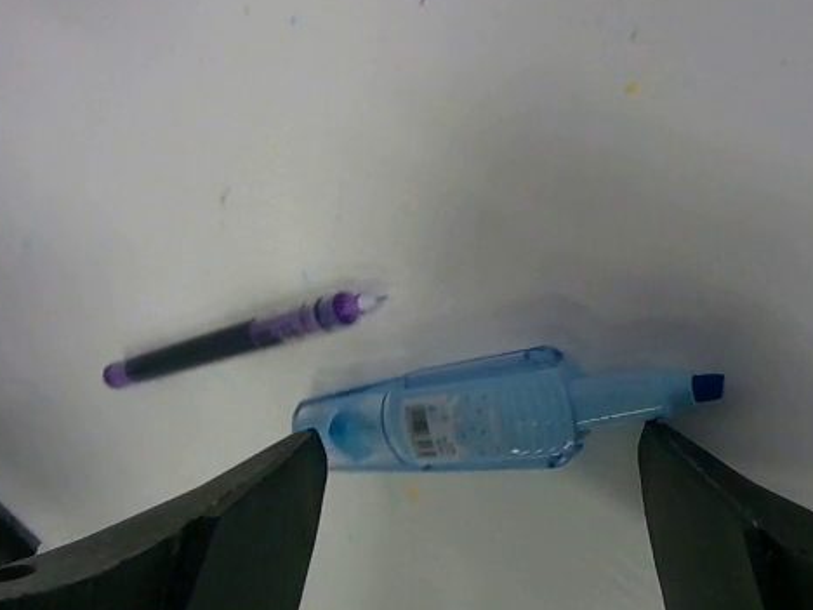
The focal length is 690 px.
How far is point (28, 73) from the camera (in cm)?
21.9
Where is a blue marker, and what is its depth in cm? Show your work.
Position in the image: (515, 409)
Endpoints: (499, 354), (521, 469)
Apparent span = √((521 − 499)² + (469 − 354)²) = 117 px
Real span ≈ 2.7 cm
Depth = focal length × real span / apparent span = 690 × 2.7 / 117 = 15.9 cm
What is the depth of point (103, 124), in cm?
20.8
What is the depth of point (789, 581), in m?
0.072
